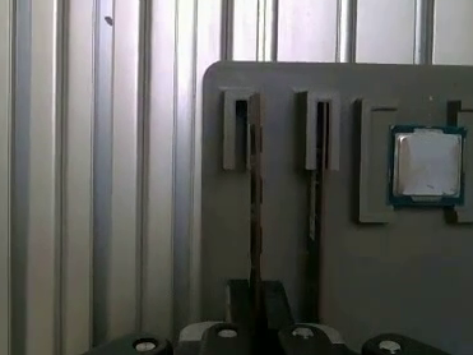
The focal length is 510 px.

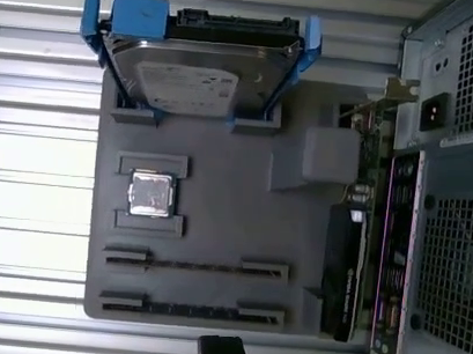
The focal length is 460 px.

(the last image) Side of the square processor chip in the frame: left.
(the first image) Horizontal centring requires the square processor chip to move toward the left.
